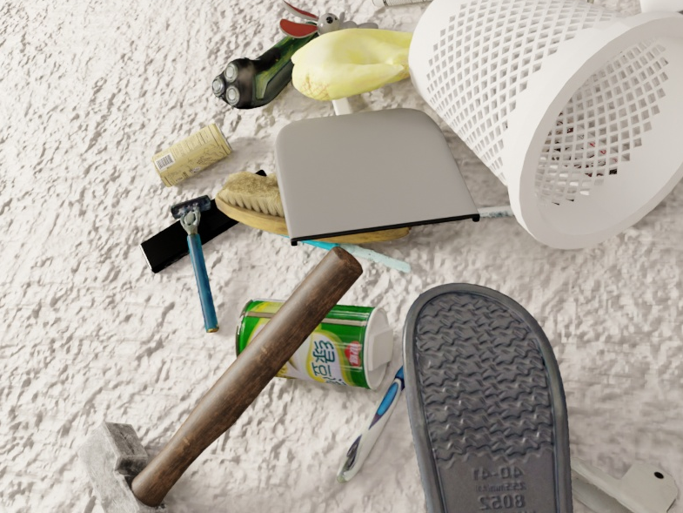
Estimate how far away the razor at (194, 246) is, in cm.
77.5
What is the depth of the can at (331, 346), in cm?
67.7
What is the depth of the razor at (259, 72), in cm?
87.7
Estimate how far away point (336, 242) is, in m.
0.75
